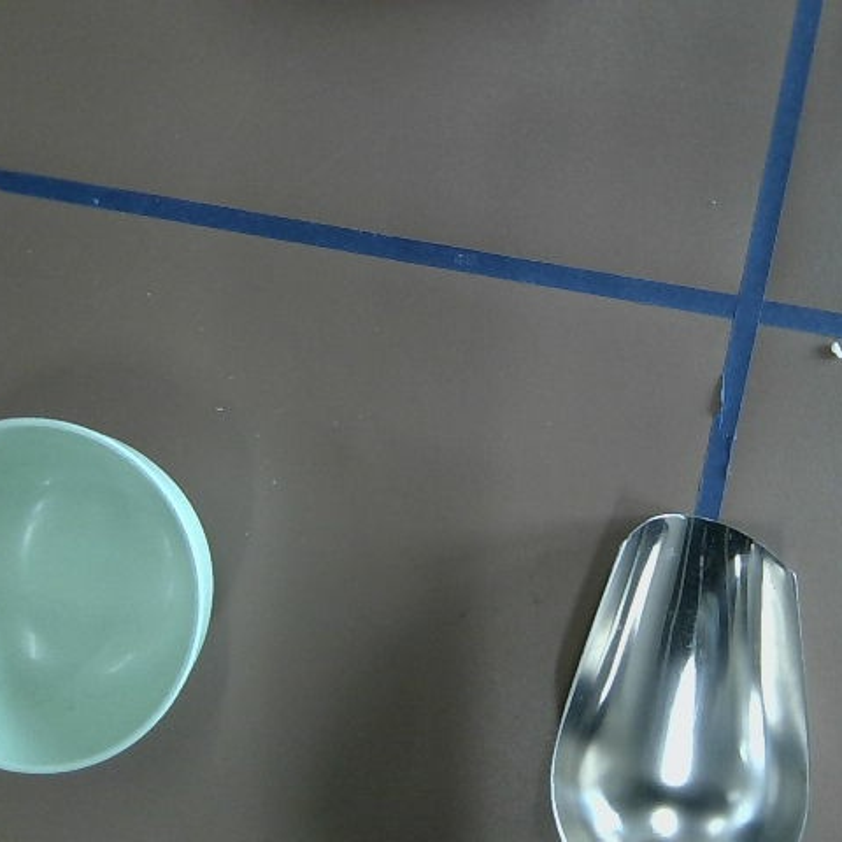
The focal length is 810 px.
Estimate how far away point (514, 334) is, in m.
0.35
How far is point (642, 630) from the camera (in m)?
0.32
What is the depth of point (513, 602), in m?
0.35
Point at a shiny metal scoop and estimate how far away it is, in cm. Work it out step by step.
Pixel: (686, 700)
Endpoints: (574, 677), (802, 677)
Size in the image = 802 - 574 = 228 px
Physical size ≈ 9.1 cm
Distance = focal length * physical size / size in the image = 810 * 9.1 / 228 = 32.3 cm
